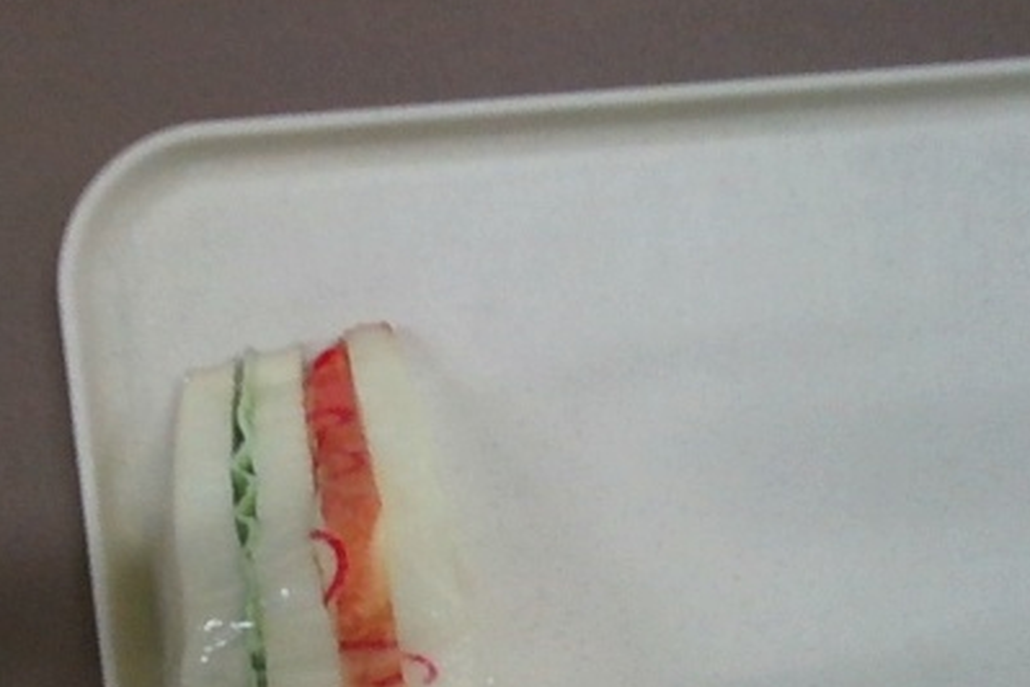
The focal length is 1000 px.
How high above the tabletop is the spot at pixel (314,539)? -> 0.069 m
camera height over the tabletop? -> 0.230 m
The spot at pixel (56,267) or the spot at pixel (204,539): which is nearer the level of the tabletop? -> The spot at pixel (56,267)
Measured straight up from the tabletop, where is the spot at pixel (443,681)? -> 0.080 m
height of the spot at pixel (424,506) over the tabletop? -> 0.064 m
